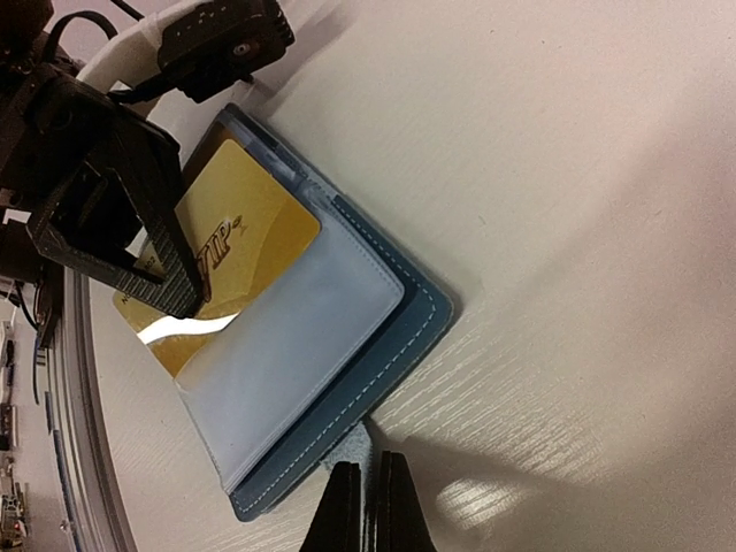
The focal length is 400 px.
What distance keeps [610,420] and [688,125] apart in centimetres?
7.4

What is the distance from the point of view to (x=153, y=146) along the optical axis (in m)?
0.15

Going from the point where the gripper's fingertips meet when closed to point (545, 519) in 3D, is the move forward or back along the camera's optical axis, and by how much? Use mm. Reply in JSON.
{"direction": "back", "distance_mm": 21}

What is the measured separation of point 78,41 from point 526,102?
20.96 inches

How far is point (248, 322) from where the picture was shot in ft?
0.42

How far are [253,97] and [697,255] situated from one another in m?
0.19

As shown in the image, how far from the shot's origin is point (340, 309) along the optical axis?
4.32 inches

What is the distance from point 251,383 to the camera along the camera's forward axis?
12.3 centimetres

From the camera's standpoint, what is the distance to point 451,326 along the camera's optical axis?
9.9cm

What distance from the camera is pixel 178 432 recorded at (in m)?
0.16

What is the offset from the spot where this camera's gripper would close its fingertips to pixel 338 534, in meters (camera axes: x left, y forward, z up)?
(0.003, -0.030, 0.004)

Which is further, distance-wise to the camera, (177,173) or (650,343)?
(177,173)

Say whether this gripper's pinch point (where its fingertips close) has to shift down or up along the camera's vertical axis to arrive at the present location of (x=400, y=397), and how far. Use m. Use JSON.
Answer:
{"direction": "up", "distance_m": 0.020}

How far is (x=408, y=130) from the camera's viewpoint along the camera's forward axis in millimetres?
120

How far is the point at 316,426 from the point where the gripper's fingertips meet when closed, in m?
0.02

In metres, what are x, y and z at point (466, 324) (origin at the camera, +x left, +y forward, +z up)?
(-0.027, 0.096, -0.012)

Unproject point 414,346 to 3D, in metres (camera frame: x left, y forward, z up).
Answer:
(-0.014, 0.099, -0.018)

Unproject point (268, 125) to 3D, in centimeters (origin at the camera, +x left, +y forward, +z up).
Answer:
(4.1, 16.7, 6.8)

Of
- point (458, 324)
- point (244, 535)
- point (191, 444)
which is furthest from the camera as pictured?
point (191, 444)

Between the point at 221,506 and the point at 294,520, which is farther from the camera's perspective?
the point at 221,506

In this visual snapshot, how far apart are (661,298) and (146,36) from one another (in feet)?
0.63

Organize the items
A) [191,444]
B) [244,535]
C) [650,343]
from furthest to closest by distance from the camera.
[191,444]
[244,535]
[650,343]

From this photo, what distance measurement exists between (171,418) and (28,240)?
12.28 inches

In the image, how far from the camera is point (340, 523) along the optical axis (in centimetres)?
6.6

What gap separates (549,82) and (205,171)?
12.3 centimetres

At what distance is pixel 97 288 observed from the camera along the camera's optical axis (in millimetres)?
267
